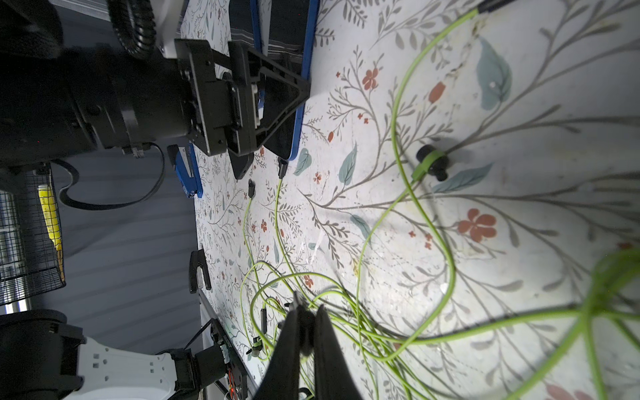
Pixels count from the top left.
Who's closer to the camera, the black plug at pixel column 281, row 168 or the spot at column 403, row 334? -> The spot at column 403, row 334
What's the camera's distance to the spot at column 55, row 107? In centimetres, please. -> 11.6 cm
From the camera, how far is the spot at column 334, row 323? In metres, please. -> 0.082 m
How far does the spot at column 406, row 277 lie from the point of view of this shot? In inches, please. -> 5.7 in
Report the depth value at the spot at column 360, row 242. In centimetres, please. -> 17.3 cm
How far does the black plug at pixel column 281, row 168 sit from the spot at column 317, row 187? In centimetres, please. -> 5.9 cm
